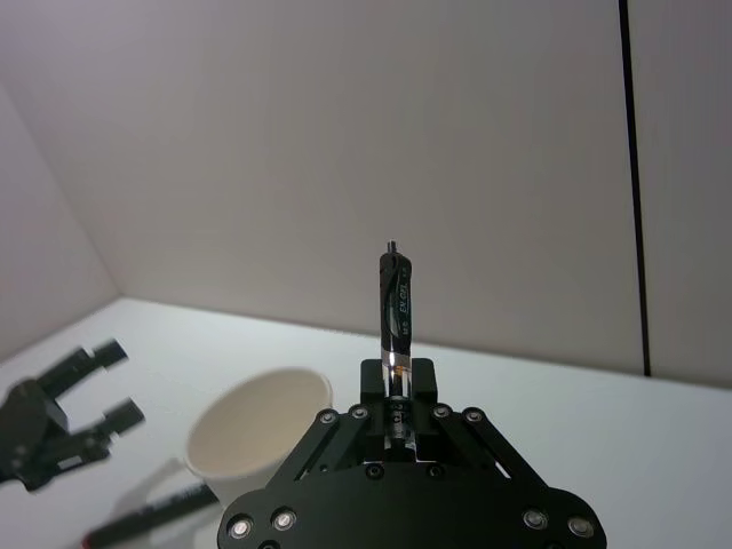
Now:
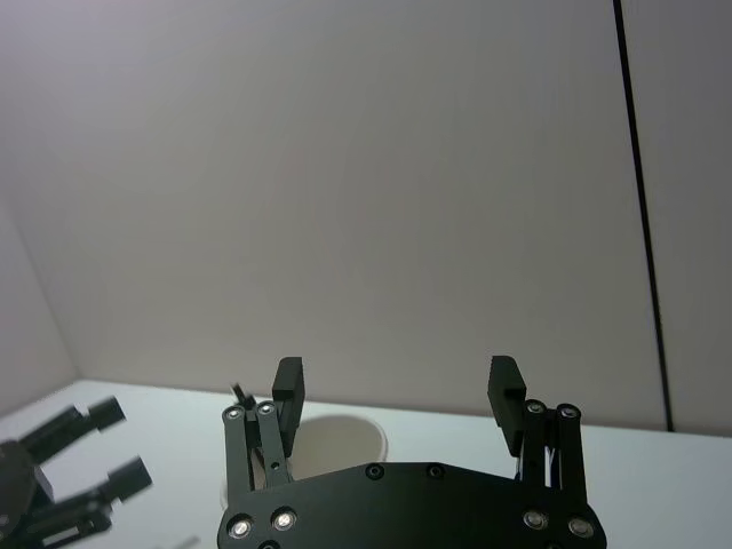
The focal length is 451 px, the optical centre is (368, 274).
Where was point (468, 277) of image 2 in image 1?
[455, 219]
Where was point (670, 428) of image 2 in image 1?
[648, 373]
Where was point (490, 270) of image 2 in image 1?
[476, 213]
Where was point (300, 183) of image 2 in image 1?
[288, 118]
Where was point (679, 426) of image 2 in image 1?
[656, 371]
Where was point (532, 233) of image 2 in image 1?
[518, 177]
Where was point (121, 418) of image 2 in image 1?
[124, 357]
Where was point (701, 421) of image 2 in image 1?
[679, 369]
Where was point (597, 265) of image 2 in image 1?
[584, 213]
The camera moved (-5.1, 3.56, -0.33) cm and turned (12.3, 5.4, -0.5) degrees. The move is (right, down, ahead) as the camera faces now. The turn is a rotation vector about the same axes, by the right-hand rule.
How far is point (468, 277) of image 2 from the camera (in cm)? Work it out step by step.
In image 1: (455, 219)
Lens distortion: small
Without the rotation = (455, 219) rotated by (-12.3, -5.4, 0.5) degrees = (411, 317)
Shift in x = 411 - 468 = -57 px
Pixels from centre = 411 - 368 = 43 px
Depth = (focal length · move right - pixels from centre · move ahead) / shift = (451 · (-5.1) - 43 · (-0.33)) / (-57) = (-2300.1 - (-14.19)) / (-57) = -2285.91 / (-57) = 40.1 cm
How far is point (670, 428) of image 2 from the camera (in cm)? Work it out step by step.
In image 1: (648, 373)
Lens distortion: small
Without the rotation = (648, 373) rotated by (-12.3, -5.4, 0.5) degrees = (608, 475)
Shift in x = 608 - 670 = -62 px
Pixels from centre = 608 - 368 = 240 px
Depth = (focal length · move right - pixels from centre · move ahead) / shift = (451 · (-5.1) - 240 · (-0.33)) / (-62) = (-2300.1 - (-79.2)) / (-62) = -2220.9 / (-62) = 35.8 cm
